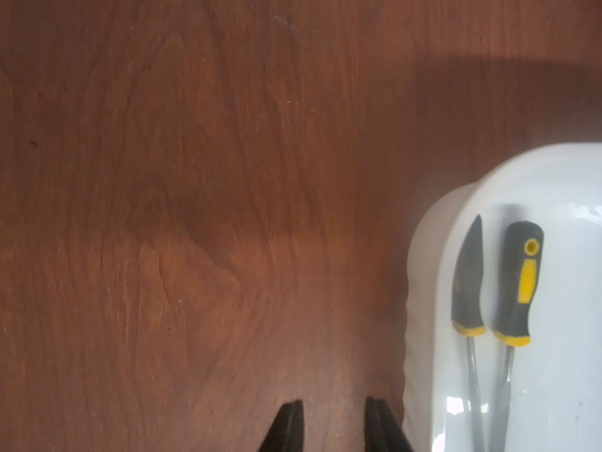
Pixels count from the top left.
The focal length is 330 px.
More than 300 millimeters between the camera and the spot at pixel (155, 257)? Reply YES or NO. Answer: NO
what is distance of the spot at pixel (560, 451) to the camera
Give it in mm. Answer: 181 millimeters
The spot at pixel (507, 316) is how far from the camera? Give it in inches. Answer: 6.7 inches
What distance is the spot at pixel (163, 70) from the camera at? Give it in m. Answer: 0.166 meters
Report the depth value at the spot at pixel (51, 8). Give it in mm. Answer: 164 millimeters
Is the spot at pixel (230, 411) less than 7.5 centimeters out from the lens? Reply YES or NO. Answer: NO
